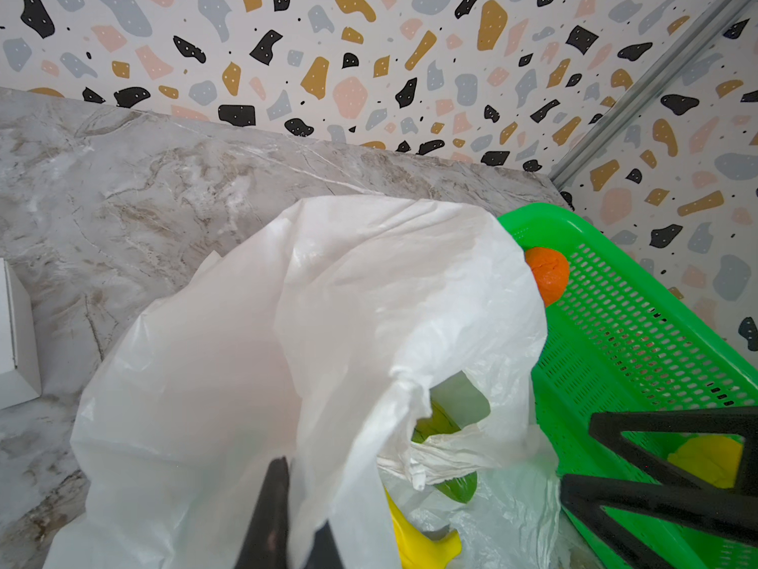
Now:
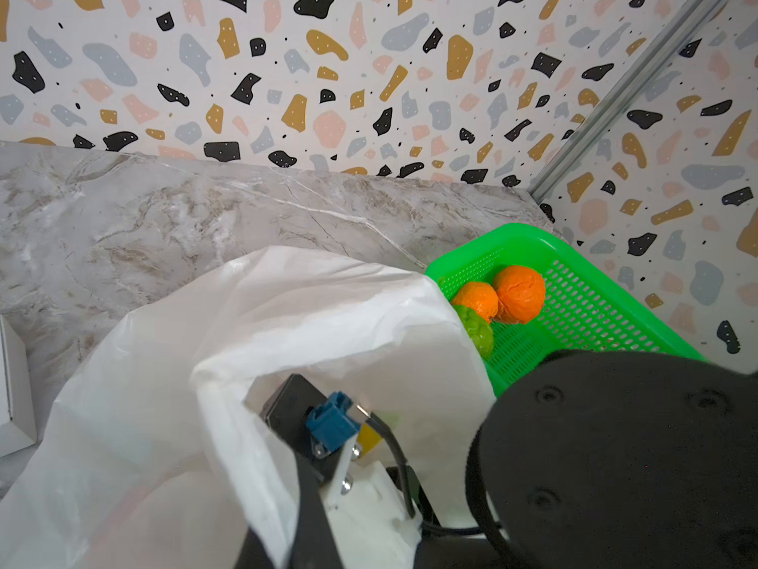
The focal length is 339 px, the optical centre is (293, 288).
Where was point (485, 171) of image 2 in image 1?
[506, 154]
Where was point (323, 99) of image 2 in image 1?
[346, 63]
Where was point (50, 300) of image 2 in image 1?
[56, 254]
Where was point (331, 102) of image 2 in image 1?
[354, 68]
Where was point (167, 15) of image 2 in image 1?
out of view
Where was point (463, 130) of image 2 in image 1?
[489, 108]
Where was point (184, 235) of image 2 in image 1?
[196, 198]
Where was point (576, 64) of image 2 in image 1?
[613, 41]
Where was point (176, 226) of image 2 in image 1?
[188, 187]
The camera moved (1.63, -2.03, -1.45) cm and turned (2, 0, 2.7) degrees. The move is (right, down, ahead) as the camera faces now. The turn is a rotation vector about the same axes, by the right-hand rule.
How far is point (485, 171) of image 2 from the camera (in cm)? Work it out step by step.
In image 1: (506, 154)
Lens distortion: small, but non-square pixels can throw off triangulation
Depth by eye ≈ 68.4 cm
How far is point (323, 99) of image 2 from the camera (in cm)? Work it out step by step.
In image 1: (346, 63)
Lens distortion: small, but non-square pixels can throw off triangulation
Depth by eye ≈ 51.6 cm
